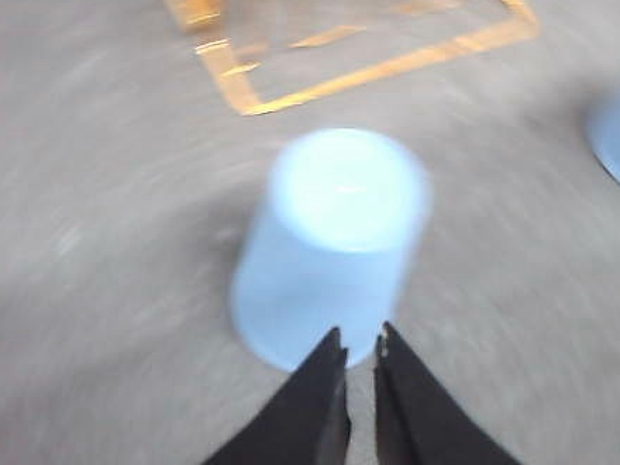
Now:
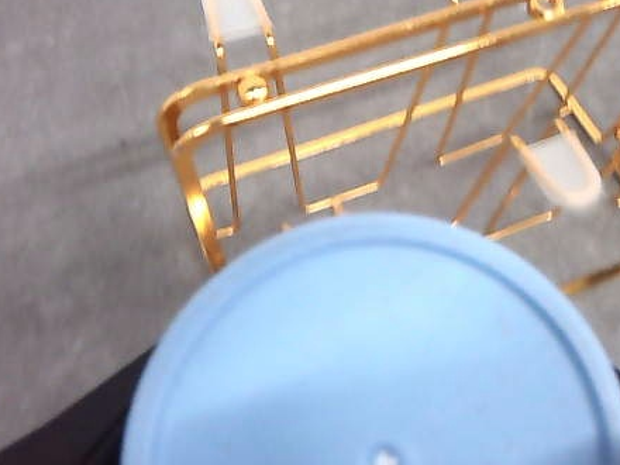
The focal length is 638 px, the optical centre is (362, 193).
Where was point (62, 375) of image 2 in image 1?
[72, 88]
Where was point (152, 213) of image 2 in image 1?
out of view
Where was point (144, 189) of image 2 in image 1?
out of view
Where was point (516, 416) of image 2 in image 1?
moved
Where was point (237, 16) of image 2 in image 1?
out of view
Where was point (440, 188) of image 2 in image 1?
out of view
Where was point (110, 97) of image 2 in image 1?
out of view
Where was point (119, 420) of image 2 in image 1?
on the gripper
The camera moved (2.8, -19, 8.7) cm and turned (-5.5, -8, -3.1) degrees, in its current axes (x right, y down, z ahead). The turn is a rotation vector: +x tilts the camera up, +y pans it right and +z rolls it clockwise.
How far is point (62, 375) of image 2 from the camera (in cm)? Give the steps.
Match in image 1: (72, 88)
Lens distortion: small
Corrected for the turn = (72, 88) rotated by (5.5, 8, 3.1) degrees = (176, 18)
Parallax in y = 18 − 375 = -357 px
Pixels from centre = 18 − 193 = -175 px
Depth = (focal length × move down − pixels from centre × move ahead) ÷ parallax = (638 × (-19) − (-175) × 8.7) ÷ (-357) = (-12122 − (-1522.5)) ÷ (-357) = -10599.5 ÷ (-357) = 29.7 cm
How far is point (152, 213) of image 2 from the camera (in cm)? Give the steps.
Match in image 1: out of view, so can't triangulate
Estimated depth ≈ 33.6 cm
